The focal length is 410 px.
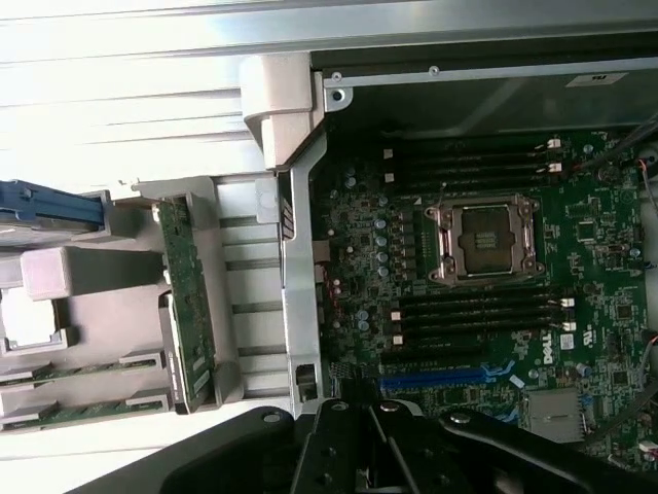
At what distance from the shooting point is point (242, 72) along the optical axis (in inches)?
8.26

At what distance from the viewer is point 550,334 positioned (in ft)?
1.166

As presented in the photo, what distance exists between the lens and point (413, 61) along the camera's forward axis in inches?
8.08

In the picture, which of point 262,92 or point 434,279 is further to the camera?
point 434,279

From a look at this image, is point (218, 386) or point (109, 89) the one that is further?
point (109, 89)

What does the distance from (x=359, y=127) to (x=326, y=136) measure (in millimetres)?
100

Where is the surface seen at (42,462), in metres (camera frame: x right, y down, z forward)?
(-0.262, 0.193, 0.368)

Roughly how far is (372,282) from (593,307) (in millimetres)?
198

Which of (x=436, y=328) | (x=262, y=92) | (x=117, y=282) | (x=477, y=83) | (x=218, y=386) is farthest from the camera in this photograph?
(x=436, y=328)

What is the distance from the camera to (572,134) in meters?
0.357

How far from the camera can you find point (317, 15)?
37.3cm

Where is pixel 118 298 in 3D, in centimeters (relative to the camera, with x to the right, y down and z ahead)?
(-18.8, 4.2, 36.1)

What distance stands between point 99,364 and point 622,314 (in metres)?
0.468

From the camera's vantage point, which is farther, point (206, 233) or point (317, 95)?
point (206, 233)

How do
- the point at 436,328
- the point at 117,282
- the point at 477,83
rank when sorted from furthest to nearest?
the point at 436,328 > the point at 117,282 > the point at 477,83

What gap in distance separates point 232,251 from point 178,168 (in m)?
0.091

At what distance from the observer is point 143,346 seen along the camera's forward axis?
0.360 m

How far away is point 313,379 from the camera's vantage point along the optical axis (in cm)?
20.5

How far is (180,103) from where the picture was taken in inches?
14.68

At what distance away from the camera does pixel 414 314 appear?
35.1 centimetres

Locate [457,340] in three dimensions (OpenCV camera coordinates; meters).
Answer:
(0.113, 0.077, 0.354)

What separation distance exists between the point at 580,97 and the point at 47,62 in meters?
0.451

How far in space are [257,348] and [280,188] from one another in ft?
0.650
